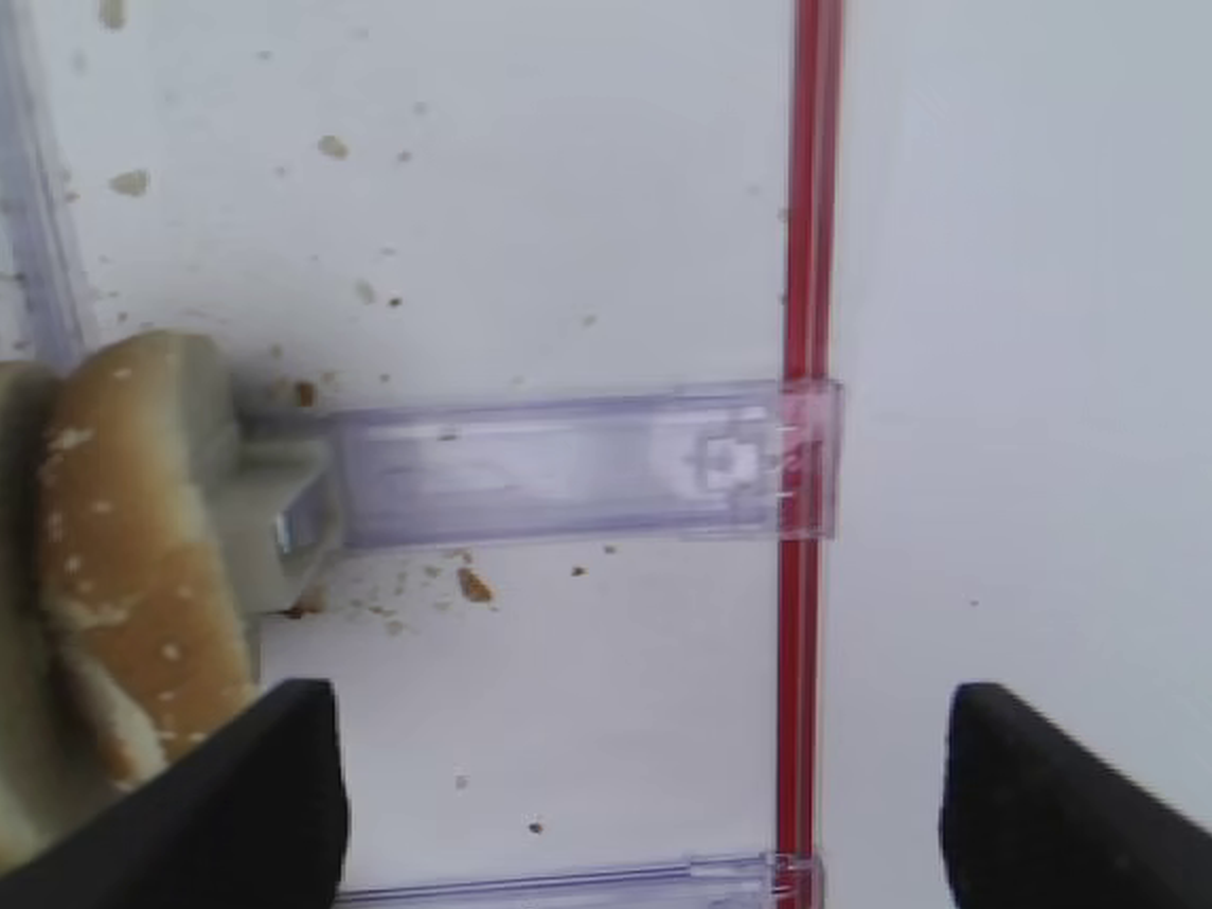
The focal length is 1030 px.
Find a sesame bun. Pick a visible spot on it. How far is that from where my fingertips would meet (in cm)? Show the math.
Where the fingertips would meet: at (643, 762), depth ≈ 11.9 cm
Sesame bun: at (143, 435), depth ≈ 16.0 cm
Ahead = object depth - fingertip depth = 16.0 - 11.9 = 4.1 cm
Right of the fingertips ≈ -7.7 cm
Down from the fingertips ≈ -3.9 cm
Total distance = √(ahead² + right² + down²) = √(4.1² + (-7.7)² + (-3.9)²) = 9.6 cm
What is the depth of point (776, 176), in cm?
22.0
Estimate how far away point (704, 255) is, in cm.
22.6
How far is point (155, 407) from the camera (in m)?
0.163
